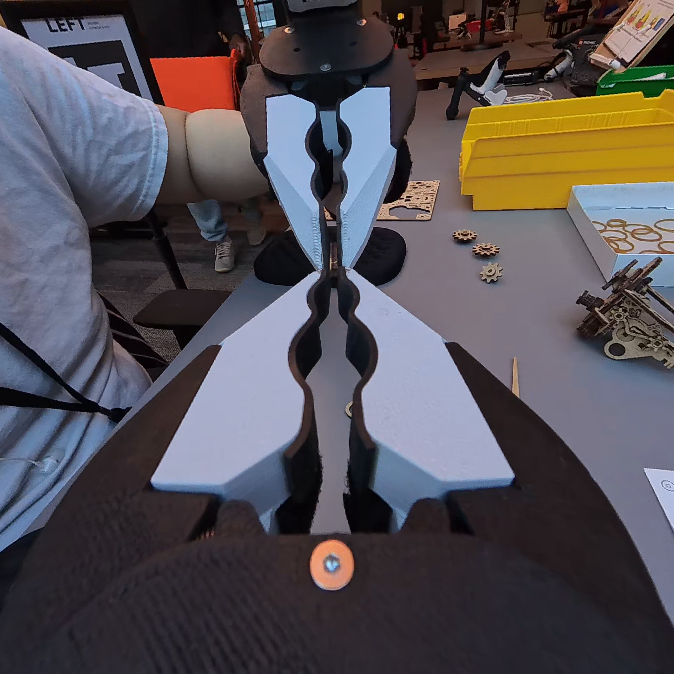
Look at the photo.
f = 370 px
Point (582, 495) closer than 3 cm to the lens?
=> No
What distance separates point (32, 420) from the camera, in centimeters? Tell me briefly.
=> I'd say 30.6 cm.
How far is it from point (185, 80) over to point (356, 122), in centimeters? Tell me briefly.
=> Roughly 139.3 cm.
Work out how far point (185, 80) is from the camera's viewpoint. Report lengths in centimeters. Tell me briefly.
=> Roughly 120.1 cm.
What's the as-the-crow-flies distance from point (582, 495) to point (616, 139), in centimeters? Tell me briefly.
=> The distance is about 52.9 cm.
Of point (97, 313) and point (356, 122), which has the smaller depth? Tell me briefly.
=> Point (356, 122) is closest.
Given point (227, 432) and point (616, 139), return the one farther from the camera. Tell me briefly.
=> I think point (616, 139).
